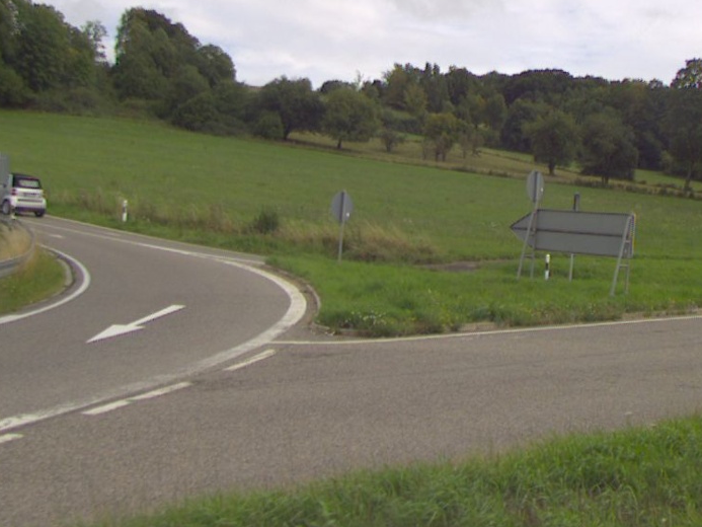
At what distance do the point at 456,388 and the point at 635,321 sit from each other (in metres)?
9.04

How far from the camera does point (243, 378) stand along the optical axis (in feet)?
34.2

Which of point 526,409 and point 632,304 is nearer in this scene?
point 526,409

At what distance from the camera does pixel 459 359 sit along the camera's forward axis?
40.4ft

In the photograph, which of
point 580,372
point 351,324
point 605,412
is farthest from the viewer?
point 351,324

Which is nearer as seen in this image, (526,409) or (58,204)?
(526,409)

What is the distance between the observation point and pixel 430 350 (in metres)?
13.4

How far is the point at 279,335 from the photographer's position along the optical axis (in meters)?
14.6

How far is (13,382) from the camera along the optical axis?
32.4 feet

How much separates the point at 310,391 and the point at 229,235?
2732 centimetres

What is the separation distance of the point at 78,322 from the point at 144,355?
3.35 metres

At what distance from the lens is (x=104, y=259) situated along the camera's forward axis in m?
26.2

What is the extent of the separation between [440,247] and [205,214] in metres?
11.8

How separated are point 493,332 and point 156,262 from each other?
1280cm

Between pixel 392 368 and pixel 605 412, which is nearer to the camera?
pixel 605 412

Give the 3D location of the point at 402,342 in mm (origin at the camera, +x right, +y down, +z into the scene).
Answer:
(733, 1067, 14298)

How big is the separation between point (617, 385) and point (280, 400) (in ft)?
12.0

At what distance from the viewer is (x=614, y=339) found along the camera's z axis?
49.5 ft

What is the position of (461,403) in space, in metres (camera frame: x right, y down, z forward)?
(1.00, 1.22, 9.08)

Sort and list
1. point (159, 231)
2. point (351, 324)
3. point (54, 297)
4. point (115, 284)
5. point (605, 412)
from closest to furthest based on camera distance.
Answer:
point (605, 412)
point (351, 324)
point (54, 297)
point (115, 284)
point (159, 231)

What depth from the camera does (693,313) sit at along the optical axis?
66.5 ft

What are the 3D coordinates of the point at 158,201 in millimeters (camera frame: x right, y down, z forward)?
(-9248, -2882, 48410)

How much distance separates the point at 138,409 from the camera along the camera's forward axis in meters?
8.40
